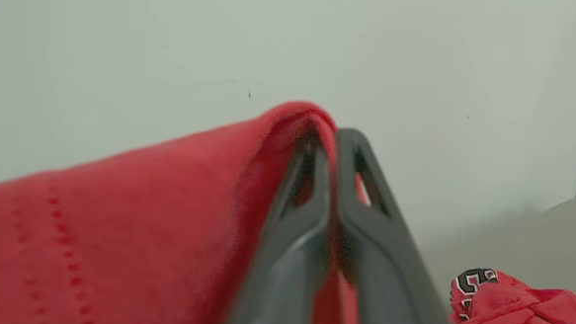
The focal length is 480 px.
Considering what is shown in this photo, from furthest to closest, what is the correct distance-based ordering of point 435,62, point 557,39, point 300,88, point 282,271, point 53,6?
point 557,39 → point 435,62 → point 300,88 → point 53,6 → point 282,271

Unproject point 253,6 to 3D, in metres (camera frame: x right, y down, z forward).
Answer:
(-0.043, -0.192, 0.578)

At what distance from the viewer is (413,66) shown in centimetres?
79.6

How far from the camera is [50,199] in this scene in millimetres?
94

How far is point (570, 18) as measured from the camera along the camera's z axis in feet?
3.587

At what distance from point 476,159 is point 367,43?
17.89 inches

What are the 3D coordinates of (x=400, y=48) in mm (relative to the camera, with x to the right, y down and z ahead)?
(183, -186, 764)

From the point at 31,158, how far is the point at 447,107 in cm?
69.3

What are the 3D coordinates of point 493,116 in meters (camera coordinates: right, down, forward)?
(0.441, -0.099, 1.005)

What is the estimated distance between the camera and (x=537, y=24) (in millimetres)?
995

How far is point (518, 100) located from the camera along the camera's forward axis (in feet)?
3.448

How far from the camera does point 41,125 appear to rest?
48.3 cm

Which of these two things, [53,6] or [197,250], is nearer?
[197,250]

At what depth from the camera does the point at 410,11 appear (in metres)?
0.745

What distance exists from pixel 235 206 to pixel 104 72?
453mm

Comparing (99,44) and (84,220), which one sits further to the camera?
(99,44)

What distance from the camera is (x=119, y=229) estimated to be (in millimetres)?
93

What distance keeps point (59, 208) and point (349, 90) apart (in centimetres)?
66.2

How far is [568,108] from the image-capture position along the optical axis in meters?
1.261

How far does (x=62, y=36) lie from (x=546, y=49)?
1027mm

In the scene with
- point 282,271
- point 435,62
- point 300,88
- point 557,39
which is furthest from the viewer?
point 557,39

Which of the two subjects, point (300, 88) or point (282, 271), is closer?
point (282, 271)

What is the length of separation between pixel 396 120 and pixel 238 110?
32.0cm
